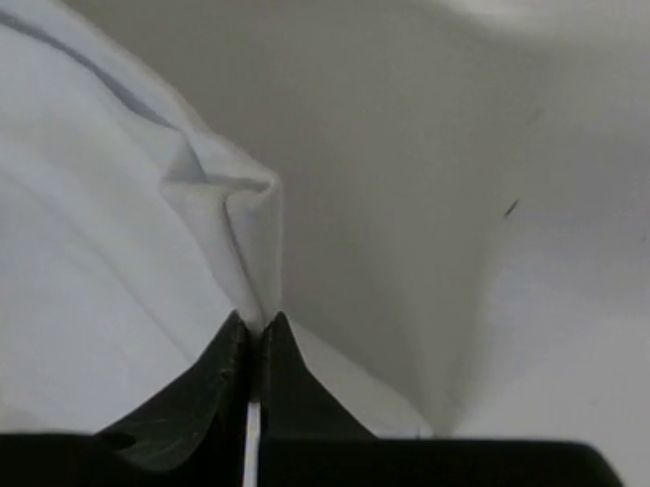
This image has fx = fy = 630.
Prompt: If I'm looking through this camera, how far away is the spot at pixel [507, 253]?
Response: 25.5 cm

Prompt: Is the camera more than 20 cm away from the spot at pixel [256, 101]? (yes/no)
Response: yes

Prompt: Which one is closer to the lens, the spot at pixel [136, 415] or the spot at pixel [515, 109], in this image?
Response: the spot at pixel [136, 415]

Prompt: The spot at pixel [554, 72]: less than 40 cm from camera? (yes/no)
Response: yes

